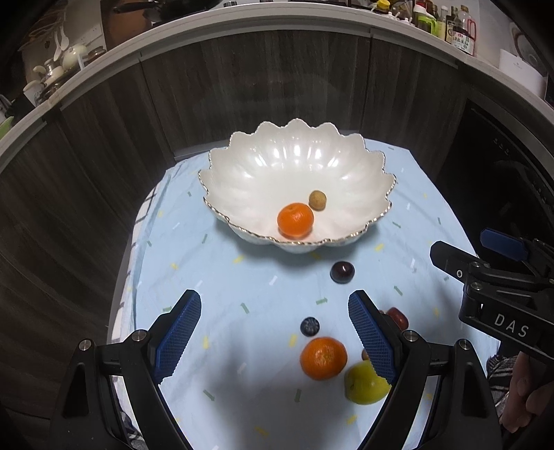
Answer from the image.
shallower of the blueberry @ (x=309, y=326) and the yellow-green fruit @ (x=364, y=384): the yellow-green fruit
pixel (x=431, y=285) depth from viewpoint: 8.9 inches
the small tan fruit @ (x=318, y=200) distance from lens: 11.7 inches
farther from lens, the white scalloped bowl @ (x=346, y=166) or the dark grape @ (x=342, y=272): the white scalloped bowl
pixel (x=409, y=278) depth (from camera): 9.4 inches
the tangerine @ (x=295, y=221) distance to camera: 10.2 inches
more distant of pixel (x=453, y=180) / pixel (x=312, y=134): pixel (x=453, y=180)
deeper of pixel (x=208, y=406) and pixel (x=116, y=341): pixel (x=116, y=341)
